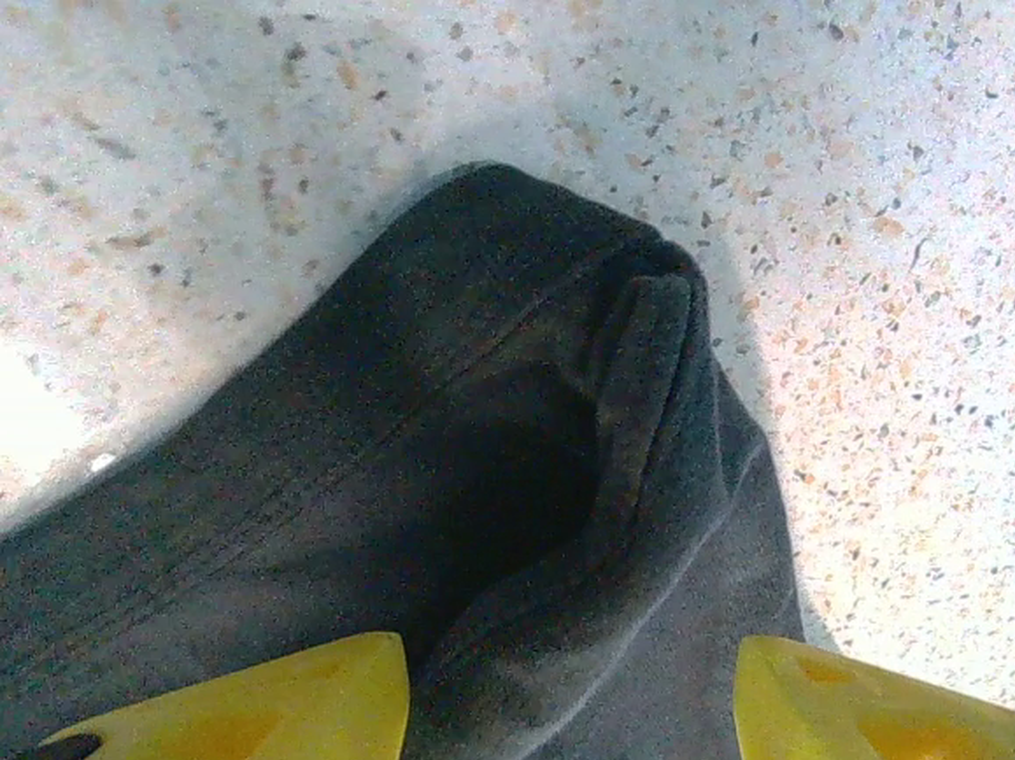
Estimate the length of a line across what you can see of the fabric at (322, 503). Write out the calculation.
Actual size ≈ 13.6 cm
Edge pixels: (65, 503), (780, 503)
Apparent size = 780 - 65 = 715 px
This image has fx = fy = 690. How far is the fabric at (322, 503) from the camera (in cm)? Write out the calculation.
Depth = focal length * actual size / apparent size = 690 * 13.6 / 715 = 13.1 cm
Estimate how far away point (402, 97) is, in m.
0.102
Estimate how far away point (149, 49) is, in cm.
9.1
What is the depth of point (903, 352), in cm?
15.1
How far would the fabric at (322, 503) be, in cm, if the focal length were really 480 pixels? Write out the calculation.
Depth = focal length * actual size / apparent size = 480 * 13.6 / 715 = 9.1 cm
